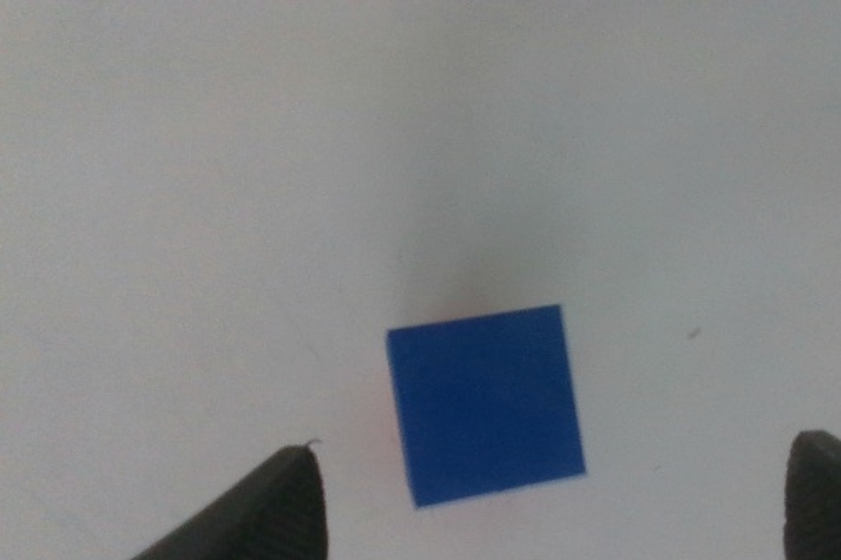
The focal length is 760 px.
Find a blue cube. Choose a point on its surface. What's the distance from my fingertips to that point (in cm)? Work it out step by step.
Where the fingertips would meet: pixel (554, 498), depth ≈ 11.9 cm
Blue cube: pixel (489, 403), depth ≈ 21.2 cm
Forward = object depth - fingertip depth = 21.2 - 11.9 = 9.3 cm
Right of the fingertips ≈ -1.5 cm
Down from the fingertips ≈ -0.2 cm
Total distance = √(forward² + right² + down²) = √(9.3² + (-1.5)² + (-0.2)²) = 9.4 cm
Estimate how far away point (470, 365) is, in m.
0.21
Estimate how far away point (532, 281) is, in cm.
35.5
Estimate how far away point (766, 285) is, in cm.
37.7
